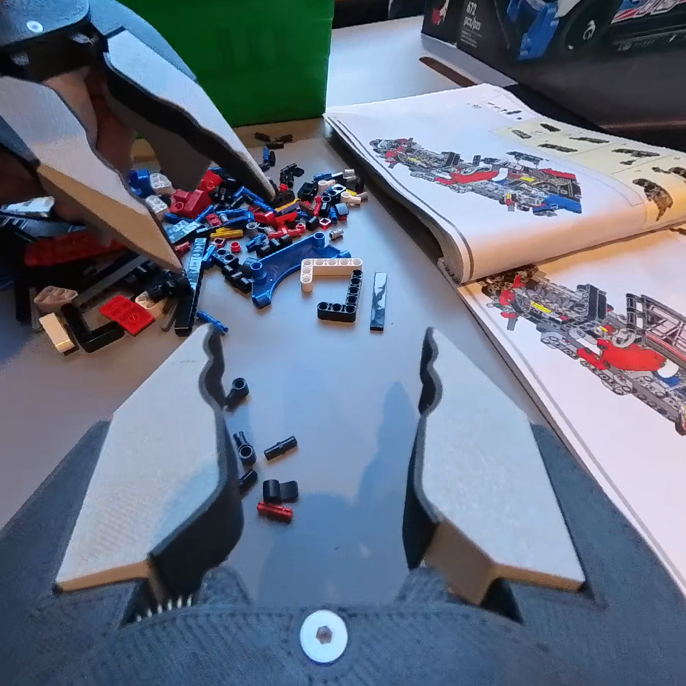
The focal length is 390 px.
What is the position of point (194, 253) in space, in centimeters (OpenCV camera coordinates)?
(-10.1, -5.8, 26.1)

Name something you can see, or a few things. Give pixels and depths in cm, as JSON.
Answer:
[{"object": "green bin", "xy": [239, 40], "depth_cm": 33.7}, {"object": "open instruction booklet", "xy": [563, 182], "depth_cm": 28.1}]

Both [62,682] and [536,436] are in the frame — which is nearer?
[62,682]

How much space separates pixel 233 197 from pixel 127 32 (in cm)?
12.2

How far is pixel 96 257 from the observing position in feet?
0.868

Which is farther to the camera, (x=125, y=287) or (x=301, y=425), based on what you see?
(x=125, y=287)

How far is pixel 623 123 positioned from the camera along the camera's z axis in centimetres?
37.5

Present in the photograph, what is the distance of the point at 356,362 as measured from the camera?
217mm

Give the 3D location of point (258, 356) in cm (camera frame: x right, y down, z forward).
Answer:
(-4.8, 0.9, 21.8)

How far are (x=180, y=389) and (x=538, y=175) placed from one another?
29.1cm

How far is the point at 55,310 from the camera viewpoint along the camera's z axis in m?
0.232

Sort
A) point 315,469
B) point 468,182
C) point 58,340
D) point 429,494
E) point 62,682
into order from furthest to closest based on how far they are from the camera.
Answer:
1. point 468,182
2. point 58,340
3. point 315,469
4. point 429,494
5. point 62,682

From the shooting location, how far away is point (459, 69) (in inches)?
19.29

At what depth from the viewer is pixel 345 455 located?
182 millimetres

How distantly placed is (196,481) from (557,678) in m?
0.061

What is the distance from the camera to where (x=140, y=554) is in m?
0.059

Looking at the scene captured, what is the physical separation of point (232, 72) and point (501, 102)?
25.7 cm

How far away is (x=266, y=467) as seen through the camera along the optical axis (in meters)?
0.177
